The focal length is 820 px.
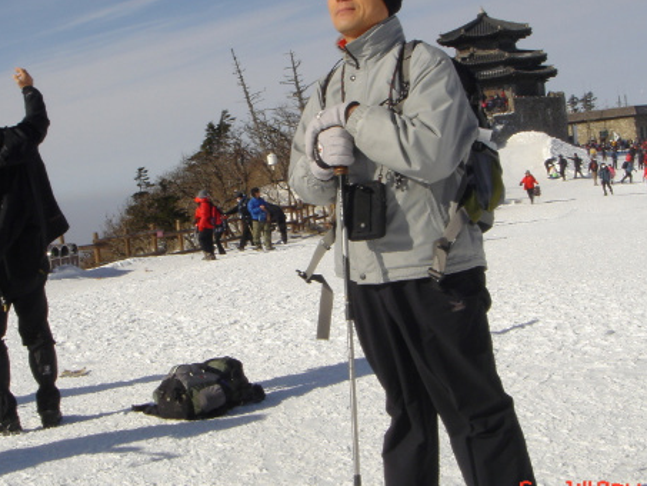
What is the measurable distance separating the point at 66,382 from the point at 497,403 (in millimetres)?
4782

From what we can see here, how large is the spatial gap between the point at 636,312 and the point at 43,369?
16.3 feet

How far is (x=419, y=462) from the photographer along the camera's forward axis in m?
2.61

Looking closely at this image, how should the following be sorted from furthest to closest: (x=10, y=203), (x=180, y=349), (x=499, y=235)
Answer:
(x=499, y=235) > (x=180, y=349) > (x=10, y=203)

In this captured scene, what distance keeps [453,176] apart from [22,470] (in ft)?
8.65

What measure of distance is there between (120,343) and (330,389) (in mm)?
3623

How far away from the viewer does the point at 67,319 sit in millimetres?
9984

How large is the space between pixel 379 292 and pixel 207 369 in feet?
8.60

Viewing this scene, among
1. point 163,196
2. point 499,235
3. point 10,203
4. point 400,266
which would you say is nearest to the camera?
point 400,266

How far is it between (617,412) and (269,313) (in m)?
5.33

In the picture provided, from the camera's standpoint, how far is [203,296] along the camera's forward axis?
11.4 meters

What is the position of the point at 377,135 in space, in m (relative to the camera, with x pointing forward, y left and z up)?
(2.38, -0.16, 0.32)

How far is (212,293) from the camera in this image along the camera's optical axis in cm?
1166

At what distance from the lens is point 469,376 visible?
7.98ft

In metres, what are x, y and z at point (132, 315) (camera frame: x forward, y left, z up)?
(10.03, 2.36, -0.89)

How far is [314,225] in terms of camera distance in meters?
29.4

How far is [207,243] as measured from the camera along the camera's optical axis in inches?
778

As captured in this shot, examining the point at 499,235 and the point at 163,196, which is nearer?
the point at 499,235

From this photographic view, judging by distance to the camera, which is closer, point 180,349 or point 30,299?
point 30,299

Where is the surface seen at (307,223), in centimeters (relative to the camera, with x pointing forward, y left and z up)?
(2960, 57, 70)

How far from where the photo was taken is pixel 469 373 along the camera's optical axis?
2.43 meters

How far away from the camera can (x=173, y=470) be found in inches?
148
